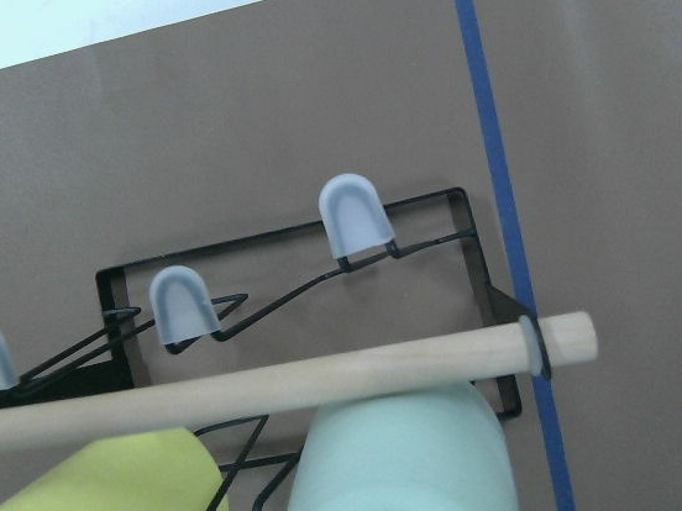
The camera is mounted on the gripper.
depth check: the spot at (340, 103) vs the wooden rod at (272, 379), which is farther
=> Between the spot at (340, 103) and the wooden rod at (272, 379), the one lying at greater depth is the spot at (340, 103).
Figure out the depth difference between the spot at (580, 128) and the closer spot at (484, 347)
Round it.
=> The range offset of the spot at (580, 128) beyond the spot at (484, 347) is 16cm.
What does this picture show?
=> A black wire rack with pale blue rounded caps and a light wooden rod lies against a grey surface, with a yellow-green object and a pale aqua object at the bottom.
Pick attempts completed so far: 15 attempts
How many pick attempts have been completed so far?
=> 15 attempts
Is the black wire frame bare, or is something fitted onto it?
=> It is fitted with pale rounded caps.
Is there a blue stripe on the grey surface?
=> Yes, there is.
